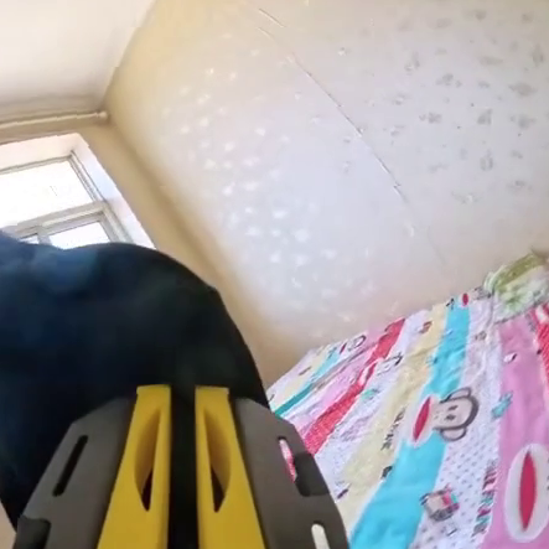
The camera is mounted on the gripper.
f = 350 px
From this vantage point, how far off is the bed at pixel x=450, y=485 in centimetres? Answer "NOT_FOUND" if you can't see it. 51cm
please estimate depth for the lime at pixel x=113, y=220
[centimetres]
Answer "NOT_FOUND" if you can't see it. NOT_FOUND
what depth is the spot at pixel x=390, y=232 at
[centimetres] 180cm
